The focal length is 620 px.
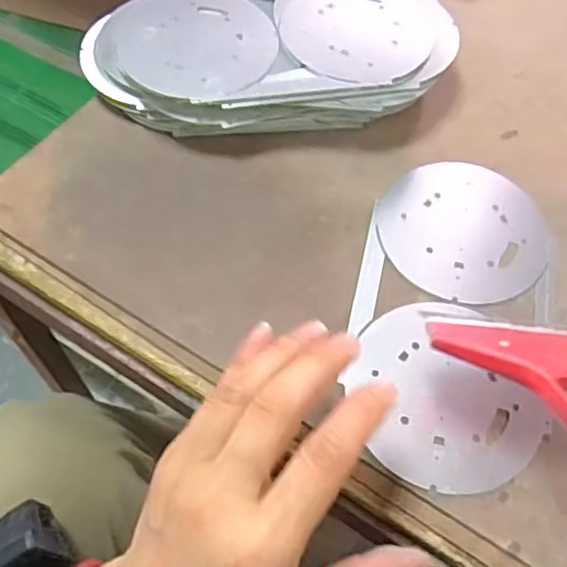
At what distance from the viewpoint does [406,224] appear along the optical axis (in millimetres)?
354

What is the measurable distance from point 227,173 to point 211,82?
52 mm

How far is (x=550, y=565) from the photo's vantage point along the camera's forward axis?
0.268 metres

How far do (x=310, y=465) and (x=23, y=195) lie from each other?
23.5 centimetres

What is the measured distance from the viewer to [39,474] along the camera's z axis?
0.329 meters

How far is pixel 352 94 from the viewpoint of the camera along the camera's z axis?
0.365 meters

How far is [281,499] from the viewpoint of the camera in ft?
0.736

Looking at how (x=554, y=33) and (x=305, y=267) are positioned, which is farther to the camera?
(x=554, y=33)

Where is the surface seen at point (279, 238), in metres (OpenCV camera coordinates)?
(-0.002, -0.025, 0.347)

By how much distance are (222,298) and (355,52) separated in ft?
0.571

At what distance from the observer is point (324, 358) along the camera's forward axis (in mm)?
246

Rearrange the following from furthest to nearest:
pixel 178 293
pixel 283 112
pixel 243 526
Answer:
pixel 283 112, pixel 178 293, pixel 243 526

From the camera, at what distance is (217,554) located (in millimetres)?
219

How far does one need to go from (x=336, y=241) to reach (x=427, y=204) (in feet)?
0.199

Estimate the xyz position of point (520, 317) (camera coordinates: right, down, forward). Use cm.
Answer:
(12.5, 1.8, 32.7)

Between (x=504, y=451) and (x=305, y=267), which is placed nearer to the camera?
(x=504, y=451)

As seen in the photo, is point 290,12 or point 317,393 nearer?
point 317,393

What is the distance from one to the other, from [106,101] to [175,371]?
18.6cm

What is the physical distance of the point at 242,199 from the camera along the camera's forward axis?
0.358 metres

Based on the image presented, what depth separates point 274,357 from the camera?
25.0cm

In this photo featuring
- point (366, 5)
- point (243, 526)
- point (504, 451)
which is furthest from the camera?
point (366, 5)

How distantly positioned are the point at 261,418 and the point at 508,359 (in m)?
0.106

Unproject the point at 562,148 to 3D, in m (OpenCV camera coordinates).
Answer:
(0.175, -0.085, 0.388)
